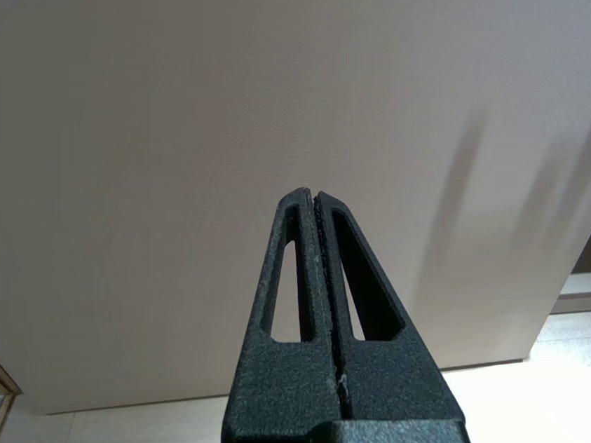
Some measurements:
1. ok so the point at <196, 278> and the point at <493, 385>, which one is further away from the camera in this shot
The farther one is the point at <493, 385>.
2. Tell me which of the point at <371, 57> and the point at <503, 242> is more distant from the lens.
Looks like the point at <503, 242>.
3. Camera-to-point at <86, 84> range?
About 44.3 cm from the camera.
4. Work out how far the point at <56, 431> is from the camera's viewpoint.
It's about 78.5 cm away.
5. What's the range from the camera to the point at <17, 176>?
The point at <17, 176> sits about 49.5 cm away.
6. Judging from the image, how far is the point at <371, 57> from the point at <17, 176>?
Close to 40.9 cm.
